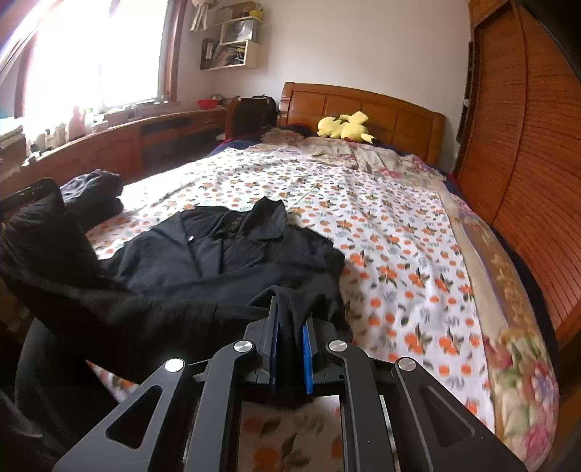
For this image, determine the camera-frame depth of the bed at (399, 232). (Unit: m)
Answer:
about 0.585m
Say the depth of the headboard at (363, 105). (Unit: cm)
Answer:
about 156.1cm
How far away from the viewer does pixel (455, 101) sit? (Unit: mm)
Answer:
about 1236mm
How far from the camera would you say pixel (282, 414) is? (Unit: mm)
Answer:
about 192mm
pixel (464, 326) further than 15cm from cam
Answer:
yes
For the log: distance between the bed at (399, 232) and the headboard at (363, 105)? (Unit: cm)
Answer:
about 155.3cm
